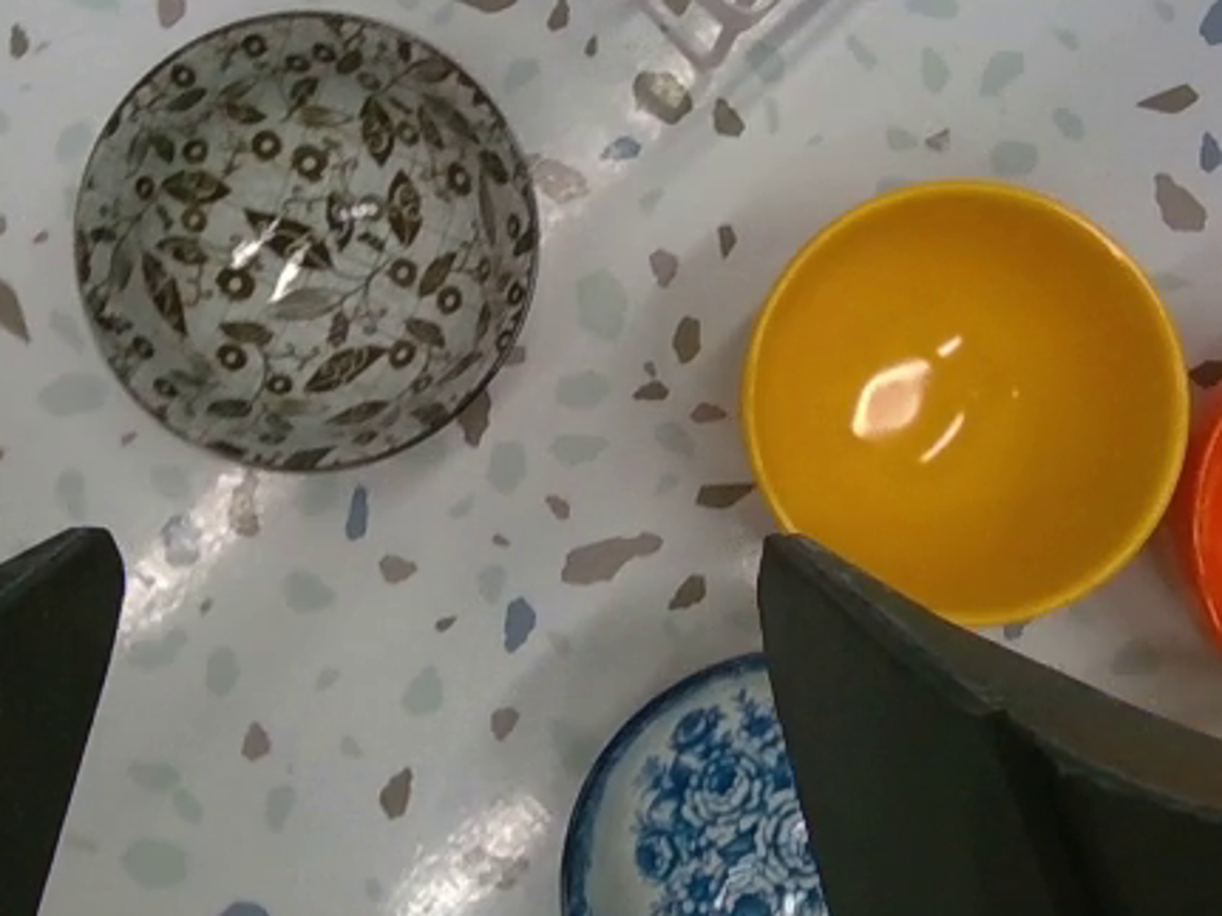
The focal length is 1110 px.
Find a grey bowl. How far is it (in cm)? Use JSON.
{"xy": [304, 233], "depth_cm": 32.7}
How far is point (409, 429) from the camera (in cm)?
28.1
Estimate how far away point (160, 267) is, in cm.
30.6
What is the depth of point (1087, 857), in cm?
6.8
